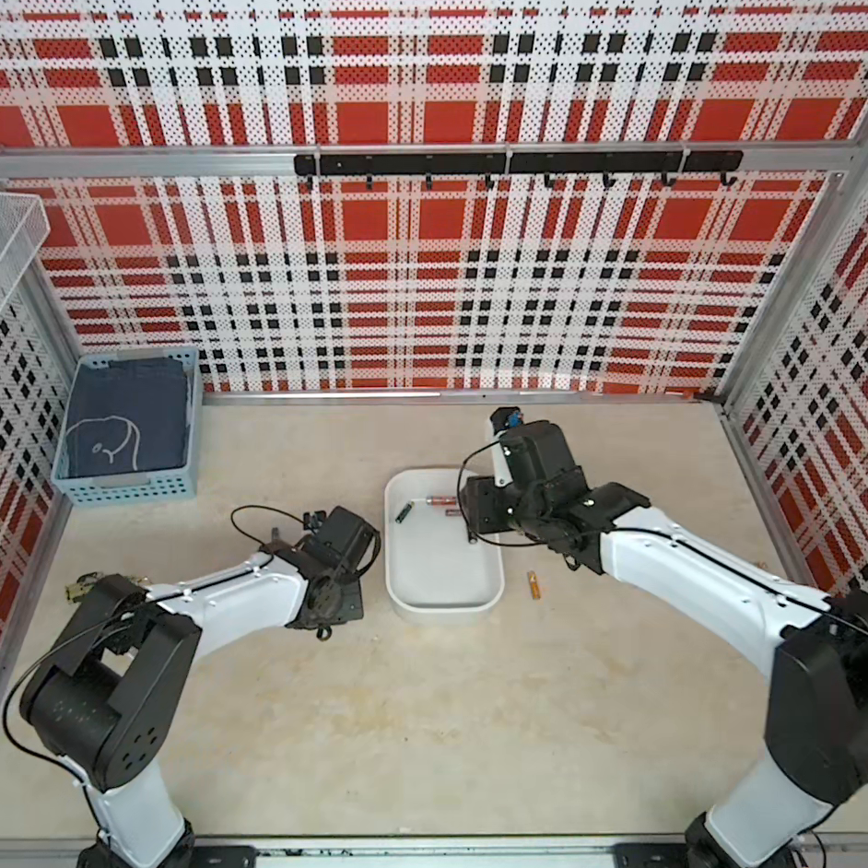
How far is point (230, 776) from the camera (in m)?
0.828
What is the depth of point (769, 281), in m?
1.096
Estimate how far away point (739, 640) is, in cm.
51.4
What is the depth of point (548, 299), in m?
1.146
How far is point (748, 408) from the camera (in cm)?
123.7
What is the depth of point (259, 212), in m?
0.999
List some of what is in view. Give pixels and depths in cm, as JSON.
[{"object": "folded navy blue cloth", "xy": [126, 416], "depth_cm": 109.8}]
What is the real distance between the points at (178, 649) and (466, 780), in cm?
49.0
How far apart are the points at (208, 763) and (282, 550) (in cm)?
32.6
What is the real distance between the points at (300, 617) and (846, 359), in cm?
86.3
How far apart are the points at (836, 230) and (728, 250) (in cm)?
14.1
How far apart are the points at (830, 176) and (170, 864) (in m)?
1.190
